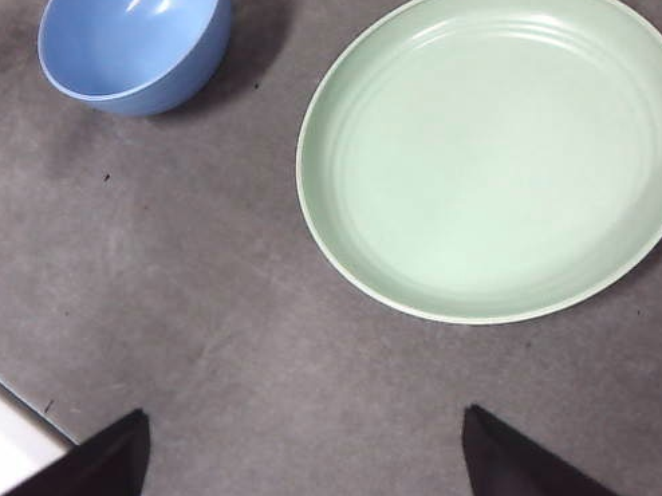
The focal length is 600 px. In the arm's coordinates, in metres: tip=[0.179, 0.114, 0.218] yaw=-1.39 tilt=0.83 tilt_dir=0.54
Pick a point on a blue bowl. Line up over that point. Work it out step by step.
Blue bowl: at (131, 32)
Going straight down, the gripper lands at: (449, 488)
Offset right in the image ≈ -0.198 m
Offset up in the image ≈ 0.318 m
Image right, in the arm's axes = (cos(yaw), sin(yaw)) = (cos(-1.39), sin(-1.39)) = (0.180, -0.984)
Image up, in the arm's axes = (-sin(yaw), cos(yaw)) = (0.984, 0.180)
Move = offset right × image right + offset up × image up = -0.198 × (0.180, -0.984) + 0.318 × (0.984, 0.180) = (0.277, 0.252) m
Goal = tip + move = (0.179, 0.114) + (0.277, 0.252) = (0.456, 0.366) m
Distance to move = √(0.277² + 0.252²) = 0.374 m
Already lined up (within 0.02 m)? 0.374 ≥ 0.02, so no
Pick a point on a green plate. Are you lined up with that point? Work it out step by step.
Green plate: at (499, 142)
Going straight down, the gripper lands at: (449, 488)
Offset right in the image ≈ 0.043 m
Offset up in the image ≈ 0.182 m
Image right, in the arm's axes = (cos(yaw), sin(yaw)) = (cos(-1.39), sin(-1.39)) = (0.180, -0.984)
Image up, in the arm's axes = (-sin(yaw), cos(yaw)) = (0.984, 0.180)
Move = offset right × image right + offset up × image up = 0.043 × (0.180, -0.984) + 0.182 × (0.984, 0.180) = (0.187, -0.010) m
Goal = tip + move = (0.179, 0.114) + (0.187, -0.010) = (0.366, 0.104) m
Distance to move = √(0.187² + (-0.010)²) = 0.187 m
Lined up (within 0.02 m)? 0.187 ≥ 0.02, so no
